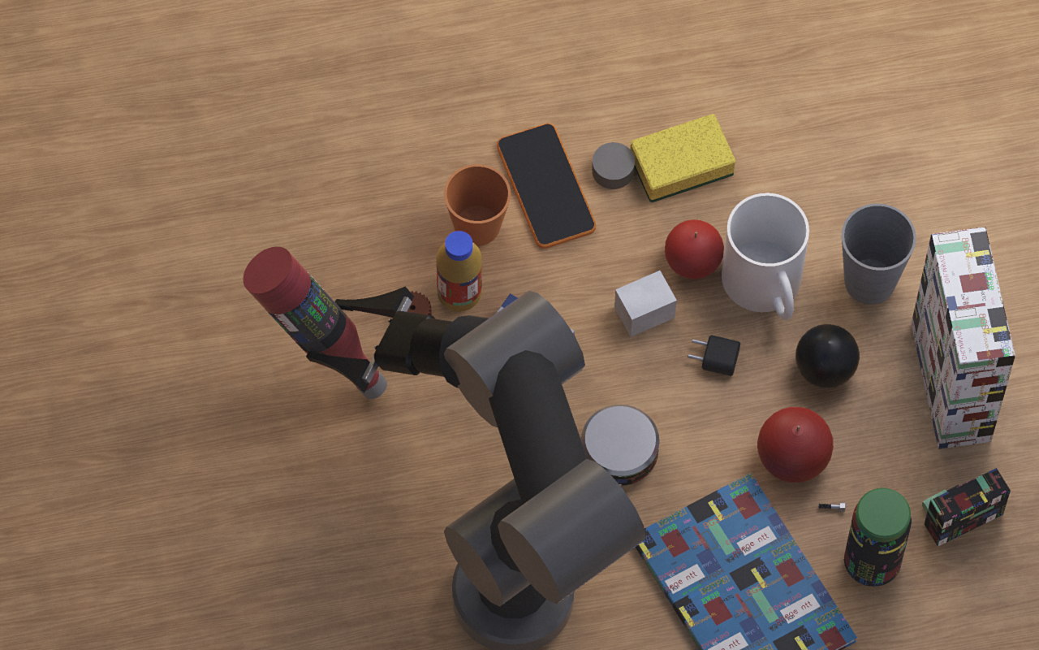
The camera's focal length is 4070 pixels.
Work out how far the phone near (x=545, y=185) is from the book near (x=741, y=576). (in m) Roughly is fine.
0.5 m

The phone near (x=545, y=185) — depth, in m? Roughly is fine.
4.6 m

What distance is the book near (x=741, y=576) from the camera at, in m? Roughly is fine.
4.4 m

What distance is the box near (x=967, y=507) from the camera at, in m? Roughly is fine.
4.3 m

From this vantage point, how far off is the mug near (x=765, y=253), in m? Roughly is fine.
4.5 m

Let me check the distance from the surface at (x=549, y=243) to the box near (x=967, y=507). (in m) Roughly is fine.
0.6 m

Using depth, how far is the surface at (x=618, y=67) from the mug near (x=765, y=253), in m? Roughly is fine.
0.3 m

